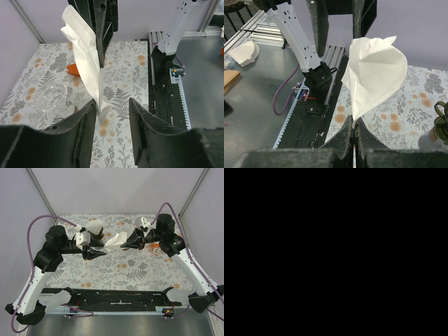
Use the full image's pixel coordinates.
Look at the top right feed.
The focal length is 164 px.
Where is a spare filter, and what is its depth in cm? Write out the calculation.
Pixel: (244, 50)
Edges: (235, 60), (258, 46)
Apparent span = sqrt((258 - 235)^2 + (60 - 46)^2) = 27 px
Real span ≈ 12.7 cm
Distance from the camera = focal length * real span / apparent span = 164 * 12.7 / 27 = 77.1 cm
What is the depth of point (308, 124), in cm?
57.6
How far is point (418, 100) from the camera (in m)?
0.668
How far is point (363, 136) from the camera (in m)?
0.097
